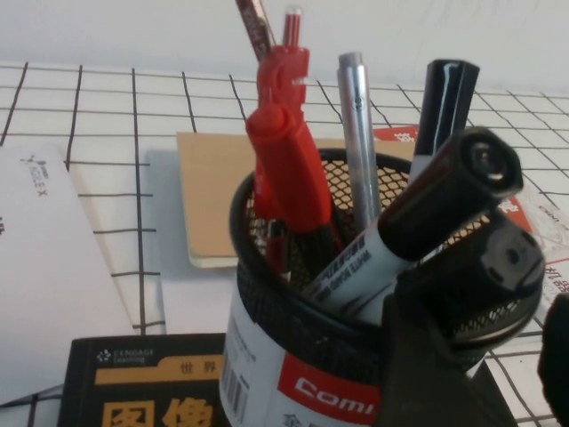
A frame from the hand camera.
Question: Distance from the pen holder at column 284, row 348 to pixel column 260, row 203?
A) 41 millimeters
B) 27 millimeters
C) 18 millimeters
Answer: A

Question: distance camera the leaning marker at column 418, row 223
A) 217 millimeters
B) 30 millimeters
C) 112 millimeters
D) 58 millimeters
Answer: C

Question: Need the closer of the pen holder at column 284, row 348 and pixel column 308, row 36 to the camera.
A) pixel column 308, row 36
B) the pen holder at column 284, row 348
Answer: B

